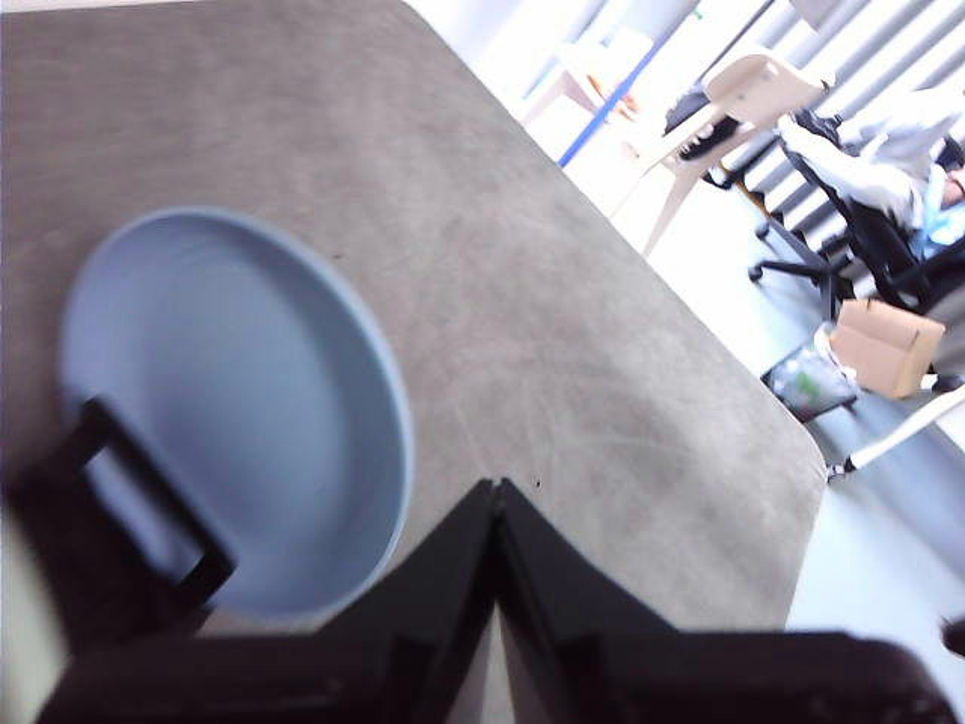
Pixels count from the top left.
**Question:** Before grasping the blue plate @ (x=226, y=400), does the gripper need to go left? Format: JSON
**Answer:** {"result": true}

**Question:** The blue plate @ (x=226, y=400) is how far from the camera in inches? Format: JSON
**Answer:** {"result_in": 13.6}

